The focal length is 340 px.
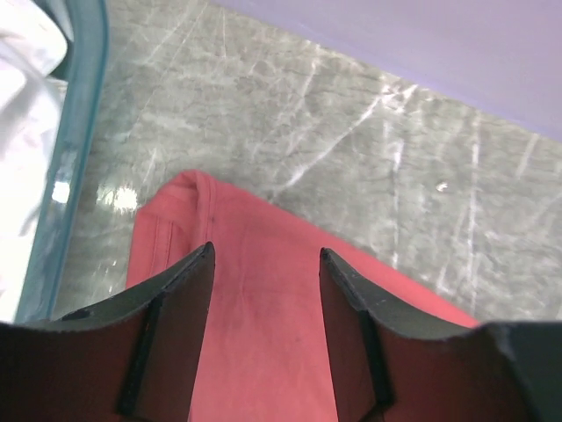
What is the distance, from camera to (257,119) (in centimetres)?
28.3

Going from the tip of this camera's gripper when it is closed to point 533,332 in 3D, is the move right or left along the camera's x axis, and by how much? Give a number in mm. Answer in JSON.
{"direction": "right", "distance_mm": 30}

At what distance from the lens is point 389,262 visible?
331mm

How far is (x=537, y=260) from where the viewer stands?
40.1 centimetres

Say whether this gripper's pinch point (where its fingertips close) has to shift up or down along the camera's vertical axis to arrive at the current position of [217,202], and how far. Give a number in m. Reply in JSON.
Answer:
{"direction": "up", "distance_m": 0.026}

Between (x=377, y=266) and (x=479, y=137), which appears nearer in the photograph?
(x=377, y=266)

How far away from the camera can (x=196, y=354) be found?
121 mm

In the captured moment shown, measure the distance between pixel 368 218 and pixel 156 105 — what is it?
205mm

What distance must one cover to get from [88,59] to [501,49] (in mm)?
288

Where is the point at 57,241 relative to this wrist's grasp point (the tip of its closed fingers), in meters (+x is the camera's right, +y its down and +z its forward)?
(-0.104, -0.004, 0.018)

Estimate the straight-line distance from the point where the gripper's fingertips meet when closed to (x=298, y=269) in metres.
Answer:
0.155

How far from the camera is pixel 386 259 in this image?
0.330 meters

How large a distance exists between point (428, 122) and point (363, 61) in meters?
0.091

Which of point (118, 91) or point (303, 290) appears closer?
point (118, 91)

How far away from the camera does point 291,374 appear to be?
11.83 inches

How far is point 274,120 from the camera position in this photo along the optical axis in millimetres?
288

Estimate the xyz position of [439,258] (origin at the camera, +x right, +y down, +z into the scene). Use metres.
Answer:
(0.164, 0.047, 0.352)

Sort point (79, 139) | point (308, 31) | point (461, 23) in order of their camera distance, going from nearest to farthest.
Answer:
point (79, 139)
point (461, 23)
point (308, 31)

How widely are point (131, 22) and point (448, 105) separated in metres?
0.300

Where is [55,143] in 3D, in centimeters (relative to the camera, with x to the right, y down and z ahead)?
(-11.4, -3.5, 17.3)

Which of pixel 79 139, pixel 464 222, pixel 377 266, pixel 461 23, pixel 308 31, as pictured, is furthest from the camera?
pixel 464 222

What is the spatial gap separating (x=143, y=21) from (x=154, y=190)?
0.125 metres

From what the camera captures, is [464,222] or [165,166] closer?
[165,166]

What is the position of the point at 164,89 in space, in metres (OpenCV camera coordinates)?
(-0.087, -0.094, 0.259)

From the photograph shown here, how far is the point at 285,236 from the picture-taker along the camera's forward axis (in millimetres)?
295

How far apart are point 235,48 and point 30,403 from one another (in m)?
0.278

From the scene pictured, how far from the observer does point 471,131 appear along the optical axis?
360 mm
